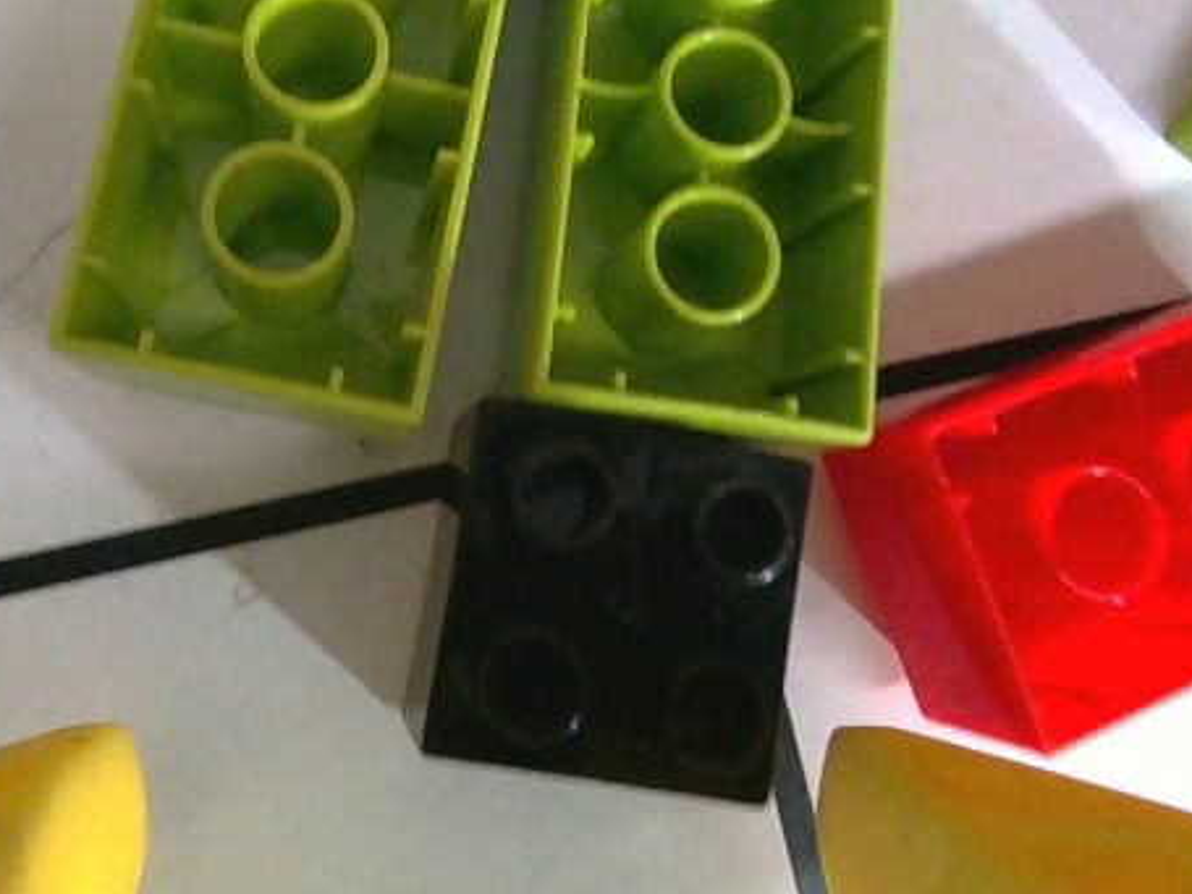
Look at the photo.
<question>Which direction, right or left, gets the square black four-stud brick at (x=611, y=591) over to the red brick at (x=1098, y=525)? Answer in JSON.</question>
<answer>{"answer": "right"}</answer>
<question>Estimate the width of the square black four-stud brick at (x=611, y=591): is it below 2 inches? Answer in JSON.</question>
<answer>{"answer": true}</answer>
